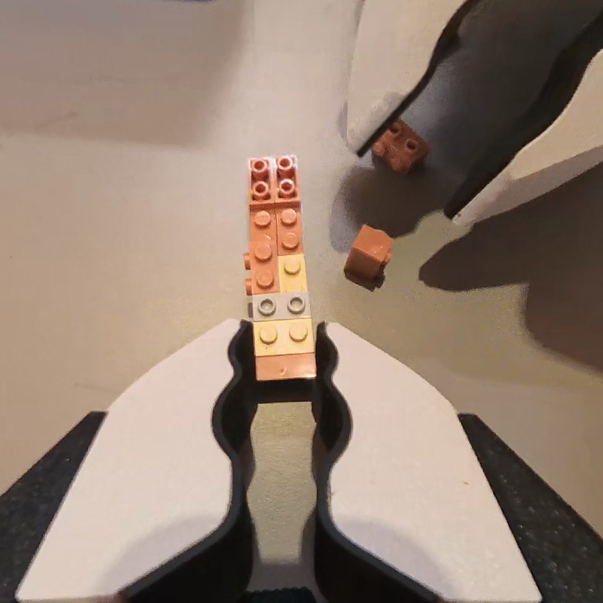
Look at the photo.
What's the distance from my viewpoint to the spot at x=49, y=313?
5.8 inches from the camera.
In this picture, how far from the camera is the spot at x=144, y=311?
Looks like 5.9 inches.
Which is nearer in depth, the spot at x=584, y=466 or the spot at x=162, y=187?
It's the spot at x=584, y=466.
Is the spot at x=45, y=355 more in the foreground than the spot at x=180, y=500? True or false?
False.
What depth would a depth sensor at the camera report for the spot at x=375, y=22?
Around 4.5 inches.
Estimate the true distance between the spot at x=144, y=311 and the spot at x=584, y=466.
Roughly 5.5 inches in a straight line.
